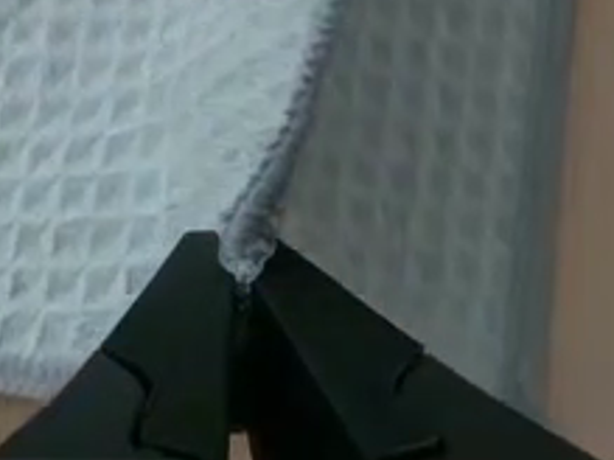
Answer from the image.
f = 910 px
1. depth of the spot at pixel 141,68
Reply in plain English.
The camera depth at the spot at pixel 141,68 is 0.151 meters.
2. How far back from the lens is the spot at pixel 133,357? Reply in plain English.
The distance from the camera to the spot at pixel 133,357 is 0.074 meters.
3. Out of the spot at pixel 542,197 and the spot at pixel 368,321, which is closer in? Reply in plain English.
Comparing the spot at pixel 542,197 and the spot at pixel 368,321, the smaller distance from the camera belongs to the spot at pixel 368,321.
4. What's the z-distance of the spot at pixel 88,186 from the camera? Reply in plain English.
From the lens, the spot at pixel 88,186 is about 0.148 meters away.
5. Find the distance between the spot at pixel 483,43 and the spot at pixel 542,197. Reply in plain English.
The real-world distance between the spot at pixel 483,43 and the spot at pixel 542,197 is approximately 0.030 meters.
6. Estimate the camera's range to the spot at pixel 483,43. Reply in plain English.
In this image, the depth of the spot at pixel 483,43 is roughly 0.167 meters.
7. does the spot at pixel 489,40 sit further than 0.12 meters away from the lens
yes
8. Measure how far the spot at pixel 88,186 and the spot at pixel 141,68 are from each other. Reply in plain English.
A string stretched from the spot at pixel 88,186 to the spot at pixel 141,68 would measure 0.022 meters.
